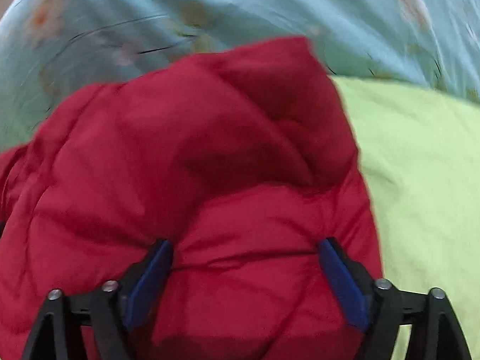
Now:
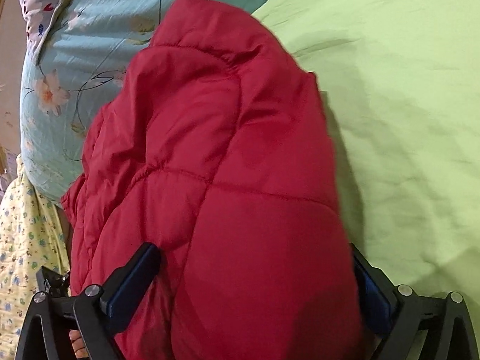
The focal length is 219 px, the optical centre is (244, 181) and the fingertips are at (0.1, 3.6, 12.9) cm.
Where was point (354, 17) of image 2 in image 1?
[398, 156]
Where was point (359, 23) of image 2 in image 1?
[401, 166]
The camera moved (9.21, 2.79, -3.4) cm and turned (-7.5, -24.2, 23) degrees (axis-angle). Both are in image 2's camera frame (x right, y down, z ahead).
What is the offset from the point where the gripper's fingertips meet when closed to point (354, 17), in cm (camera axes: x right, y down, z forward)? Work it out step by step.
Same point in image 1: (398, 156)
Lens distortion: too large to triangulate
Depth ≈ 12.9 cm
Right of the camera ≈ 9.4 cm
Down from the camera ≈ -14.0 cm
Offset = (right, down, depth) − fingertips = (9.4, -14.0, 12.9) − (0.1, 3.6, 12.9) = (9.3, -17.6, 0.0) cm
If I closed now, would that point be between the fingertips? no
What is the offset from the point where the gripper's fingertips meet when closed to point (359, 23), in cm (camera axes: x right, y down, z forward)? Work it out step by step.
Same point in image 1: (401, 166)
Lens distortion: too large to triangulate
Depth ≈ 12.5 cm
Right of the camera ≈ 9.5 cm
Down from the camera ≈ -13.0 cm
Offset = (right, down, depth) − fingertips = (9.5, -13.0, 12.5) − (0.1, 3.6, 12.9) = (9.4, -16.6, -0.4) cm
If I closed now, would that point be between the fingertips? no
